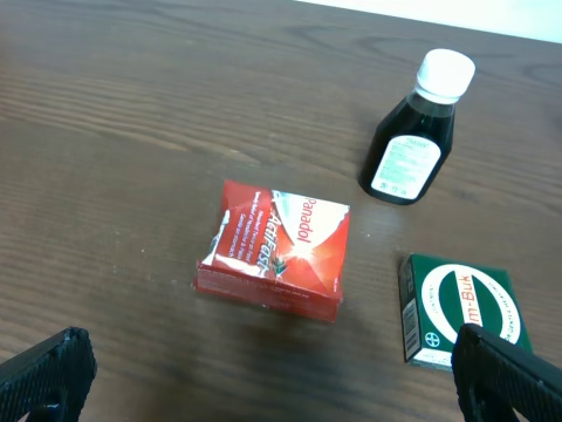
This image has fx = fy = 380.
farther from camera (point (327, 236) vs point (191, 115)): Point (191, 115).
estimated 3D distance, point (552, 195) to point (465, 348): 31.0cm.
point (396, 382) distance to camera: 21.4cm.
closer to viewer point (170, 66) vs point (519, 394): Point (519, 394).
